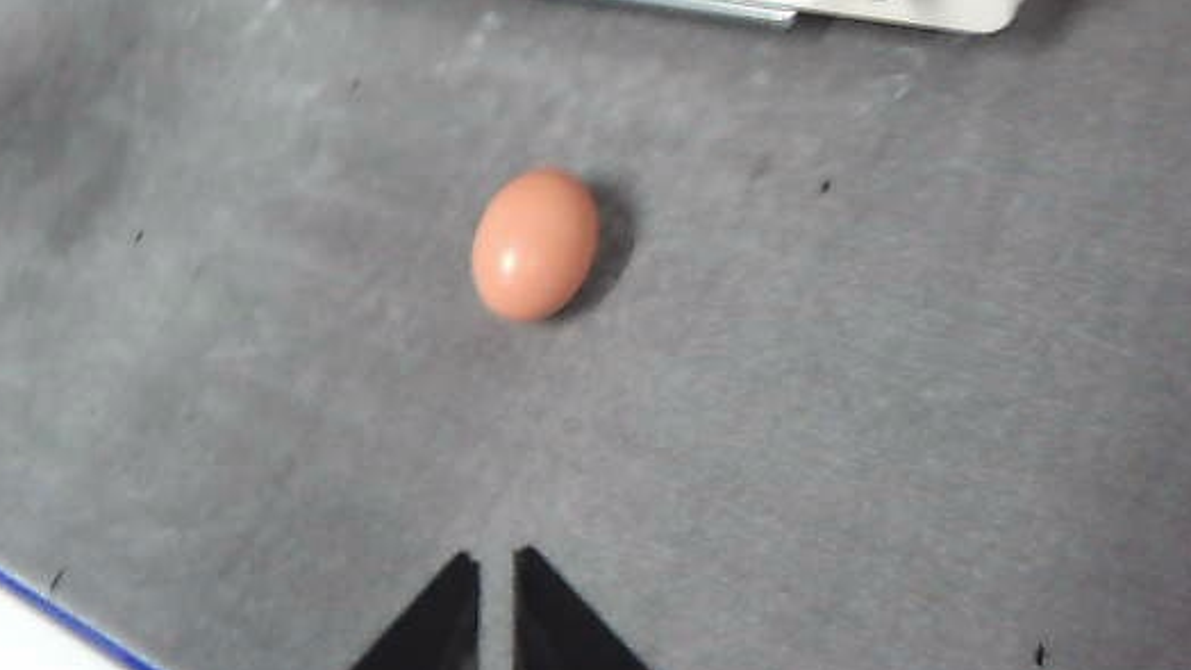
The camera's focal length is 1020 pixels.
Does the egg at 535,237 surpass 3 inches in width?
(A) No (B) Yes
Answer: (A) No
